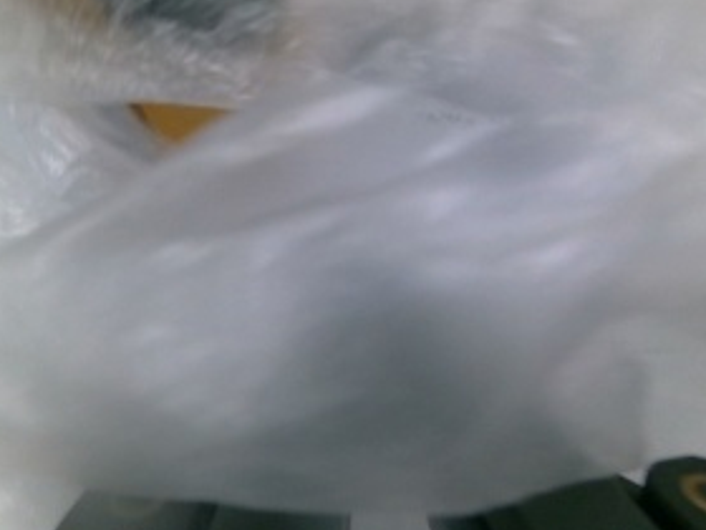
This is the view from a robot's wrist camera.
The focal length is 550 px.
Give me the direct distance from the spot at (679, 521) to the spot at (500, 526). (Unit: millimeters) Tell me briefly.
17 mm
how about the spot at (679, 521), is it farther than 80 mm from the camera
No
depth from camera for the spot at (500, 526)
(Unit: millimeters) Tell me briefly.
Close to 53 mm.
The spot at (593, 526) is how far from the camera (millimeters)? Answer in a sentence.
Its depth is about 51 mm.
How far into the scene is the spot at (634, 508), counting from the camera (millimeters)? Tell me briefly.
Somewhere near 53 mm.
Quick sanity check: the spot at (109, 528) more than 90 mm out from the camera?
No
